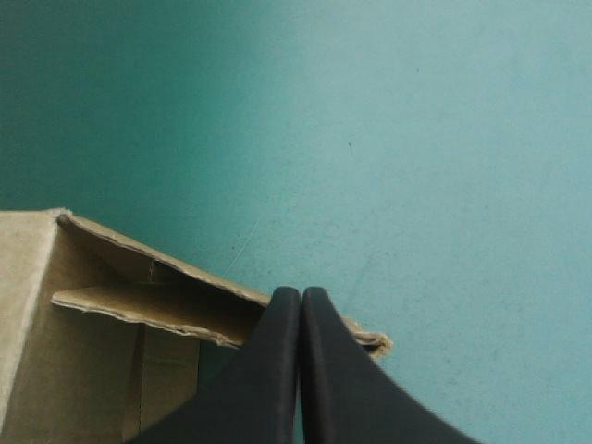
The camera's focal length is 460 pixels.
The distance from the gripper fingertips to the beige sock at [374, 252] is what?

This photo doesn't show any beige sock.

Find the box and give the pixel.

[93, 306]

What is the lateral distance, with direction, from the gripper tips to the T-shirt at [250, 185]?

The camera can't see the T-shirt from here.

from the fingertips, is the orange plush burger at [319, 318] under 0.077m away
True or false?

I can't tell, because I don't see any orange plush burger.

